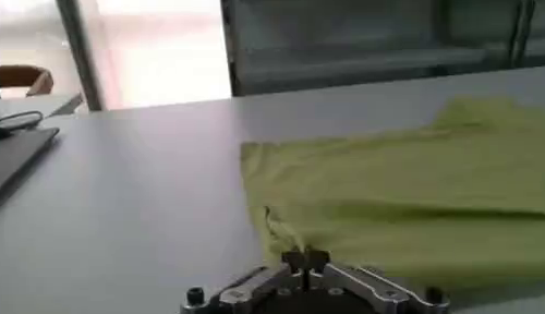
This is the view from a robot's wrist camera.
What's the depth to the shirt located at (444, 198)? 32.1 cm
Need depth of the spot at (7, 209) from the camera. 37.1 cm
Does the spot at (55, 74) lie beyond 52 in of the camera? yes
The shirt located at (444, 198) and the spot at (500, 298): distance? 11.5 cm
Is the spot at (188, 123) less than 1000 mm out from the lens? yes
